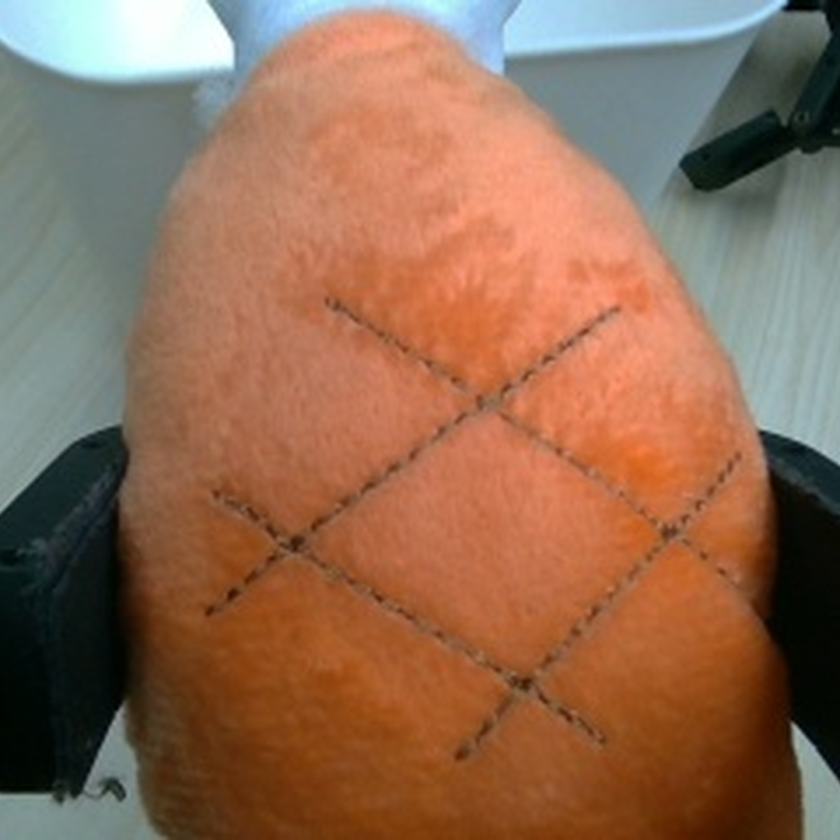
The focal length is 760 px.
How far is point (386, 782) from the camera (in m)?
0.064
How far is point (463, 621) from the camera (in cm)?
6.6
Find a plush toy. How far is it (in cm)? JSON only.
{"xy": [449, 516], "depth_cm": 6.7}
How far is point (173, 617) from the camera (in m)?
0.071
